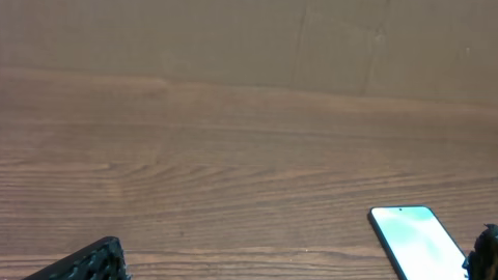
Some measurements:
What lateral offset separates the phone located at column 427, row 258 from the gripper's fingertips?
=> Right by 13.1 centimetres.
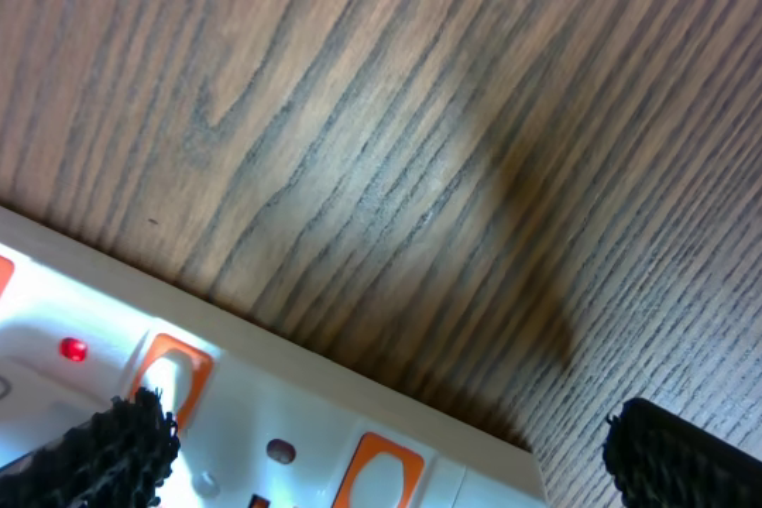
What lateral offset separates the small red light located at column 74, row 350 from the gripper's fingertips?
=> Left by 7.6 centimetres.
